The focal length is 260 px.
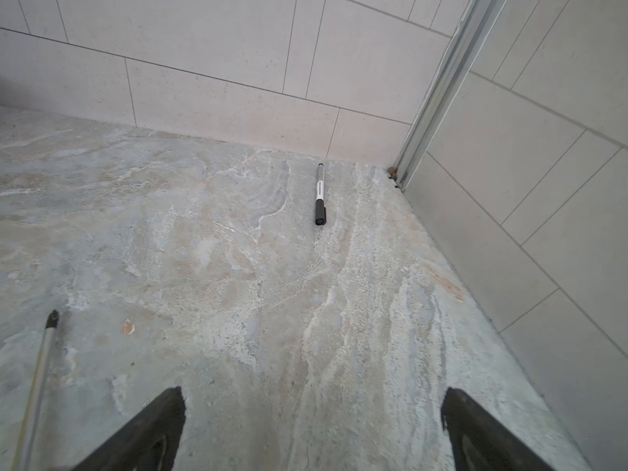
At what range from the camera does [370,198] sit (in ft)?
1.39

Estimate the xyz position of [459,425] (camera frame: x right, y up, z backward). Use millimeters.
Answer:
(45, -55, -79)

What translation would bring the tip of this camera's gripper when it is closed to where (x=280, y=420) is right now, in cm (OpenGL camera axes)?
(-2.1, -6.0, -7.7)

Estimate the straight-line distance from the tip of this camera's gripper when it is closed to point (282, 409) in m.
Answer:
0.10

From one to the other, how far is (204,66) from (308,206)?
236 mm

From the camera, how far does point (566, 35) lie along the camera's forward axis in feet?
0.93

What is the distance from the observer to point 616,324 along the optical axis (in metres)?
0.23

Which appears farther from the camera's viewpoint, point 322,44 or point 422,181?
point 422,181

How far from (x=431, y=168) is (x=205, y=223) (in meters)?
0.37

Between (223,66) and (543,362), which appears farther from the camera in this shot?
(223,66)

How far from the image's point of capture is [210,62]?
378mm

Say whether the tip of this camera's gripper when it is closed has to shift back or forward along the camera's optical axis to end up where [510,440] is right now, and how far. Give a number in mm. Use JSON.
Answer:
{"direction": "back", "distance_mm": 28}

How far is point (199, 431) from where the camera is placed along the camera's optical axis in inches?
6.13

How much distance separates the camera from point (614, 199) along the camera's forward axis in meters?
0.24

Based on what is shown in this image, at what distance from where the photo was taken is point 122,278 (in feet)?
0.72

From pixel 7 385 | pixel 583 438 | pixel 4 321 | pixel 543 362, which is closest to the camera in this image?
pixel 7 385

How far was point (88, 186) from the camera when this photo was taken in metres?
0.29

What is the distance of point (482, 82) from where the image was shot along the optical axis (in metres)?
0.37

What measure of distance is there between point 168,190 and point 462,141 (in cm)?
41.1

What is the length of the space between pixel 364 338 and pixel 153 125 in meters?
0.42

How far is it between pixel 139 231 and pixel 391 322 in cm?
25.9

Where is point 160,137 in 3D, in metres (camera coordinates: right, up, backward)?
(-0.230, 0.136, -0.402)

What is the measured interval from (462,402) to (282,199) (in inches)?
12.13

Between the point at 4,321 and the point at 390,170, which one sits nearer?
the point at 4,321

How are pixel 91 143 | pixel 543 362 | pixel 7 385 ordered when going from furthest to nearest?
pixel 91 143, pixel 543 362, pixel 7 385

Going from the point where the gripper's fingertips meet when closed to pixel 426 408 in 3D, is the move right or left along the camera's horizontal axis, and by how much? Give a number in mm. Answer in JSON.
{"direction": "right", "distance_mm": 87}

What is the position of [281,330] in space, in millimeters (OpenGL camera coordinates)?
(-27, -74, -216)
